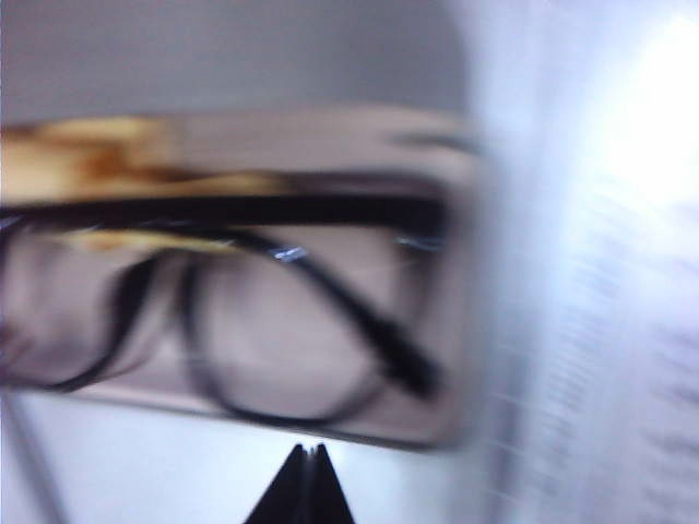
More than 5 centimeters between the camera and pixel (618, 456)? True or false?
True.
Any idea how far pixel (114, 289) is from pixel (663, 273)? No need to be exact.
13 centimeters.
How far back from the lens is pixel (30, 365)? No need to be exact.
16 centimeters.
